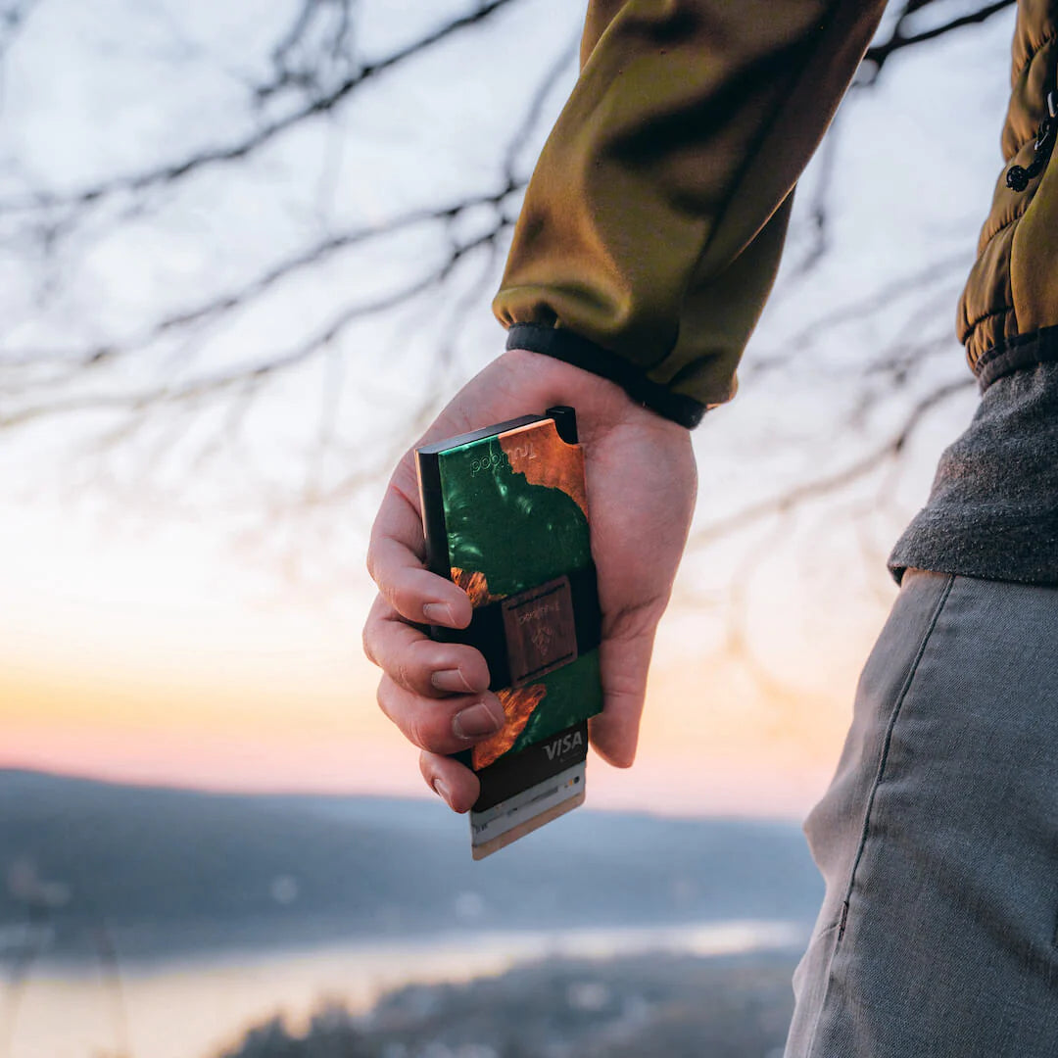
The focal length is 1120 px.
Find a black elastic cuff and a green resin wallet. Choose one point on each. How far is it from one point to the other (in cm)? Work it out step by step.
Black elastic cuff: pixel (606, 368), depth ≈ 39.9 cm
Green resin wallet: pixel (520, 607), depth ≈ 37.7 cm
Difference in the image plane ≈ 8.9 cm
Depth difference = 39.9 − 37.7 = 2.2 cm
Total distance = √(difference in the image plane² + depth difference²) = √(8.9² + 2.2²) = 9.2 cm
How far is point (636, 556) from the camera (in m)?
0.41
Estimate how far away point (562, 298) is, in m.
0.40
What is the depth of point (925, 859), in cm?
29.2
